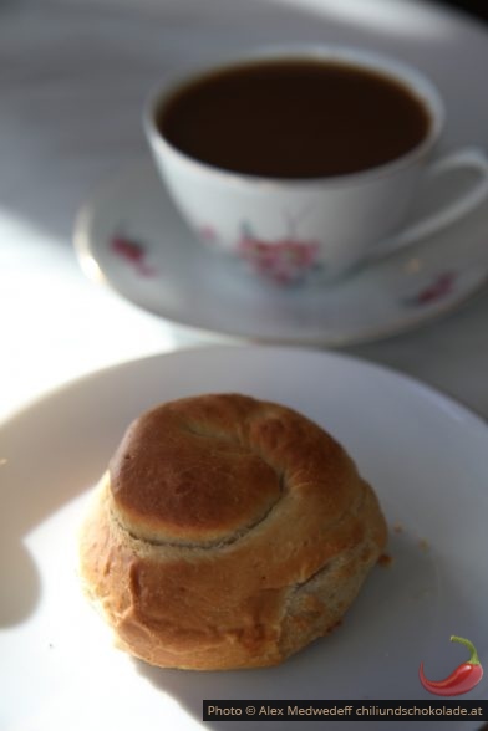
Work out how far the point at (349, 199) is from the camera's viewpoint. [millimeters] Roughly is fine. 532
Not the pixel distance, the real one: how far is the baked pastry at pixel (227, 533) from the cup rim at pixel (304, 54) (millimeters)? Roughly is fine. 233
need distance the point at (349, 199) to the point at (418, 363)
[millimeters] Roughly is fine. 57
Is the cup rim at pixel (304, 54) nearer to the point the photo was taken from than the baked pastry at pixel (227, 533)? nope
